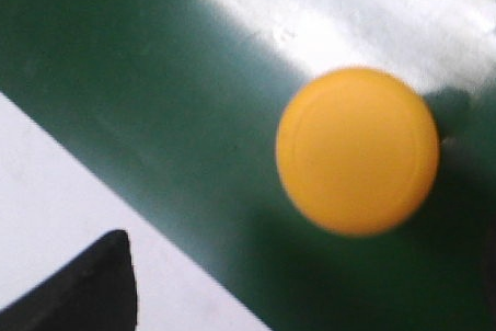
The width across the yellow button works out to 3.6 centimetres.
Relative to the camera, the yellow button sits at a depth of 11.6 centimetres.
